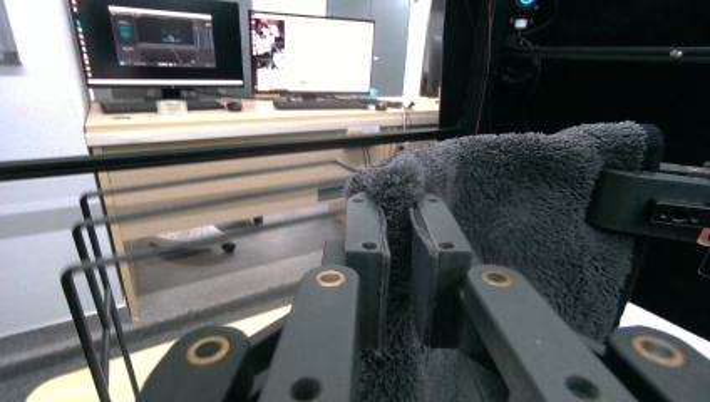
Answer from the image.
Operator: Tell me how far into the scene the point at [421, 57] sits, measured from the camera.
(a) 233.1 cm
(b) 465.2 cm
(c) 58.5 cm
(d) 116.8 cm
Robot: b
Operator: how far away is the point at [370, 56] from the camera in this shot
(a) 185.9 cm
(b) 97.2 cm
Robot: a
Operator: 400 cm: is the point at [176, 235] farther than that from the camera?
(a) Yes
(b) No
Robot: b
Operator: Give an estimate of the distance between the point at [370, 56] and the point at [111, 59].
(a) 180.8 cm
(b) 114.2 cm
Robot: b
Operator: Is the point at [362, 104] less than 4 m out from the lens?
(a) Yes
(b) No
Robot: a
